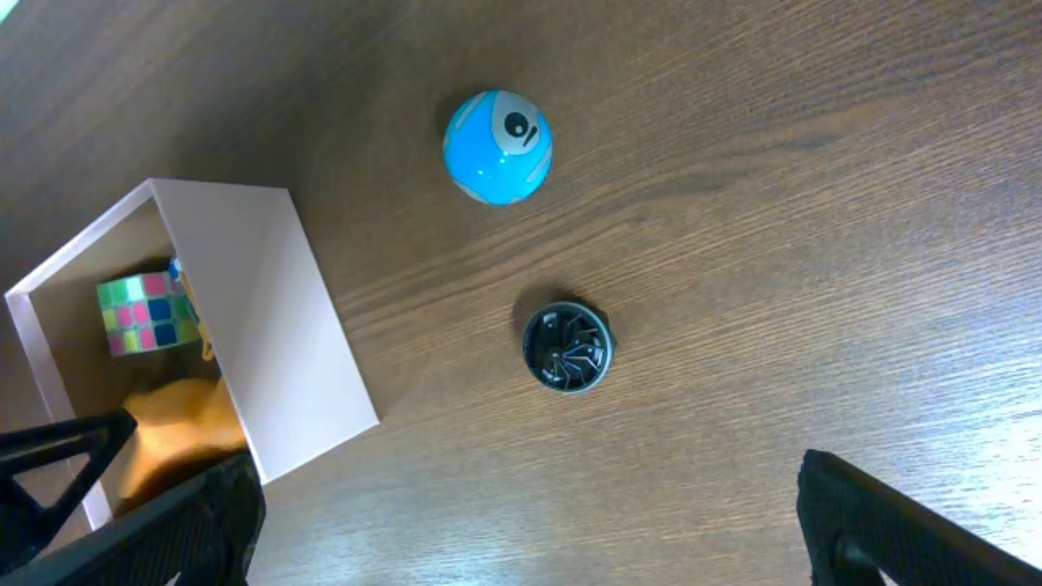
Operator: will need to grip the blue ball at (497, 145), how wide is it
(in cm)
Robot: ~5.7cm
